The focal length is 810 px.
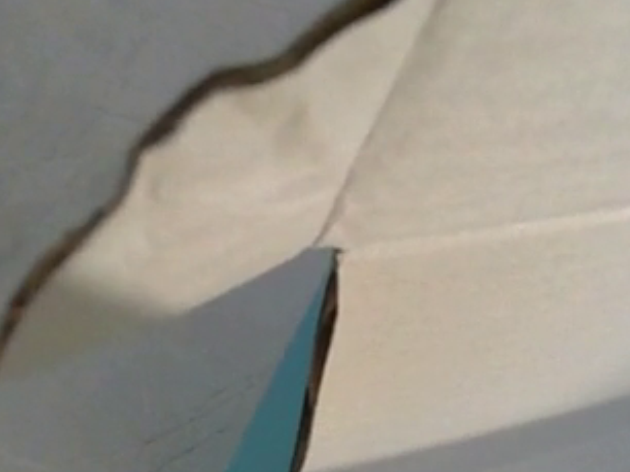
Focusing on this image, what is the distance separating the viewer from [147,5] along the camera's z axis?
0.685 feet

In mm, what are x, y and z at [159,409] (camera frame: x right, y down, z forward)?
(-37, 41, 187)

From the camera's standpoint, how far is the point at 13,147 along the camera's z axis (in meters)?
0.19

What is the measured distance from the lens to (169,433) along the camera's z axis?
0.613 feet

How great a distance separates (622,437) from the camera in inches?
8.48

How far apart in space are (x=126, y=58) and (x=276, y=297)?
71mm

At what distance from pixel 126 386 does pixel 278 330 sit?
40 millimetres

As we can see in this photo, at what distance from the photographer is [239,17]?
0.22 m

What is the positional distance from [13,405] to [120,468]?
0.03 m

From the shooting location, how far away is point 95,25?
0.20 m

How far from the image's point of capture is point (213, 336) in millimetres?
196

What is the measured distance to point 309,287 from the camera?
0.681 ft

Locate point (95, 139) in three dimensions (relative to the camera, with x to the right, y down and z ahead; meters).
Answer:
(-0.054, -0.024, 0.196)

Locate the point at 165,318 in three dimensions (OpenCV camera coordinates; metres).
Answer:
(-0.036, 0.020, 0.192)

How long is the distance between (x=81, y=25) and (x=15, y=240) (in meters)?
0.06

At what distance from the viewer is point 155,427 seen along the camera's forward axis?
186 millimetres

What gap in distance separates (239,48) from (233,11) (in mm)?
11
